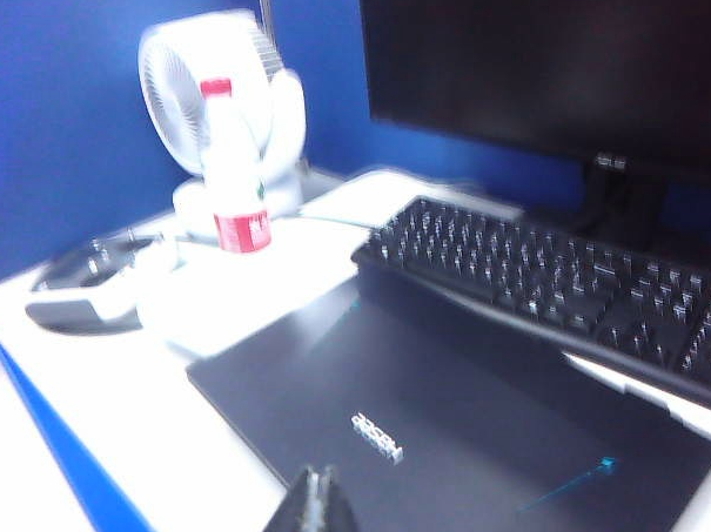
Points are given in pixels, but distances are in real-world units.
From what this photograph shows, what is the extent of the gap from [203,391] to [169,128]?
1.563 ft

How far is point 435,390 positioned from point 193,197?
528 mm

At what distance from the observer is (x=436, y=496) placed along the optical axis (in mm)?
354

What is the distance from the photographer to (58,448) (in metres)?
0.47

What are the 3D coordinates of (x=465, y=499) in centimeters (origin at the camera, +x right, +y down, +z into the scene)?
(7.2, 15.3, 34.9)

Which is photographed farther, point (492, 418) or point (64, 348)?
point (64, 348)

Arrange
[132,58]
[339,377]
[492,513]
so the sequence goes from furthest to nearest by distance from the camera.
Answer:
1. [132,58]
2. [339,377]
3. [492,513]

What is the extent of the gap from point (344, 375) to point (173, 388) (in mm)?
163

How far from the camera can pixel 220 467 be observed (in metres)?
0.41

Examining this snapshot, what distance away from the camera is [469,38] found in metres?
0.54

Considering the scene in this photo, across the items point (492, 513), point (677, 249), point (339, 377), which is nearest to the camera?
point (492, 513)

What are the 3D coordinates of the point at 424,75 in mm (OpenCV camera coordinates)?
(78, -215, 604)

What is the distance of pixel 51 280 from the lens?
0.65 meters

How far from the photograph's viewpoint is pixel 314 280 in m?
0.61

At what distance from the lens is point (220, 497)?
389 mm

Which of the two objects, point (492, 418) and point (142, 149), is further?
point (142, 149)

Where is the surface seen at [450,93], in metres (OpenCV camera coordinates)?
(0.106, -0.192, 0.592)

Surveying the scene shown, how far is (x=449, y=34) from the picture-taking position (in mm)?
558

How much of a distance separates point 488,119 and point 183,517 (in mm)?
469

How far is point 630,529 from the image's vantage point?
12.76 inches

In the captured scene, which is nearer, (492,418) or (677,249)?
(492,418)

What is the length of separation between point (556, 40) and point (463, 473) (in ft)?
1.26

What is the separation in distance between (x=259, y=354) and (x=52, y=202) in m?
0.44
